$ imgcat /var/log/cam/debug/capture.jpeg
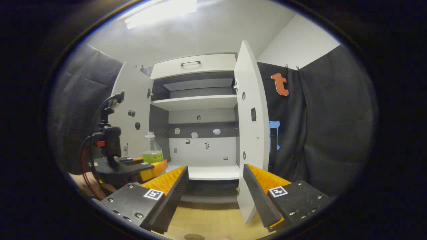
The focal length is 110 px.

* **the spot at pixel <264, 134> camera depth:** 20.9 cm
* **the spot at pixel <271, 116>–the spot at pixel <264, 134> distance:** 68.6 cm
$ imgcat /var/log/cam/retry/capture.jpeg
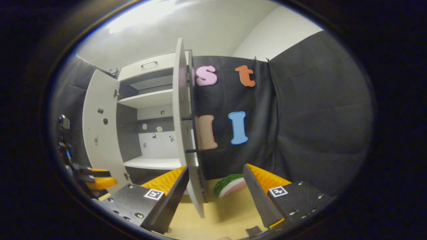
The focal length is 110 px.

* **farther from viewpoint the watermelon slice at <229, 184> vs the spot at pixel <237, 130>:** the spot at pixel <237, 130>
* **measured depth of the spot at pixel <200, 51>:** 181.3 cm
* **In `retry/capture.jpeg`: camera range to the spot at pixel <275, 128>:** 86.7 cm
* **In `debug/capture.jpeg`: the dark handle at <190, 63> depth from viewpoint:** 50.7 cm
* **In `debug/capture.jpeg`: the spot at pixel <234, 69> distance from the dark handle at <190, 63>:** 24.9 cm
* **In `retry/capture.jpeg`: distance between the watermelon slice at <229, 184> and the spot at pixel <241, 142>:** 41.2 cm
